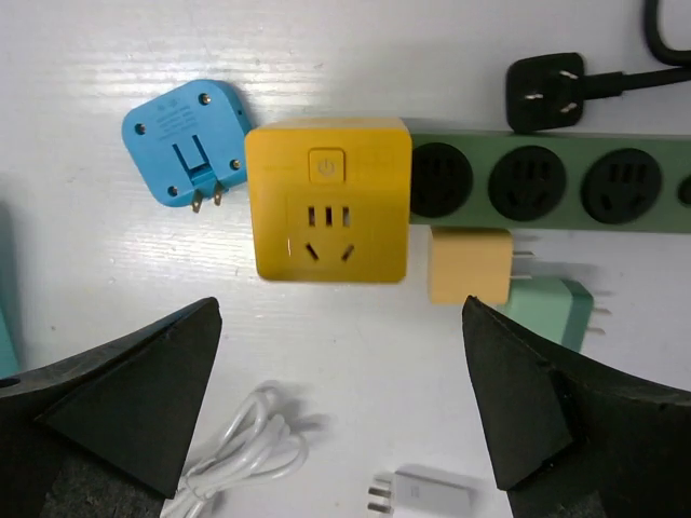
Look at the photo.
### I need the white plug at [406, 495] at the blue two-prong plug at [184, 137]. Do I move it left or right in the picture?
left

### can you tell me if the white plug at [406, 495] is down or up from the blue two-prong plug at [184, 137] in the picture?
down

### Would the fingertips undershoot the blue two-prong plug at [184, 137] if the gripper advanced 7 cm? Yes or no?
yes

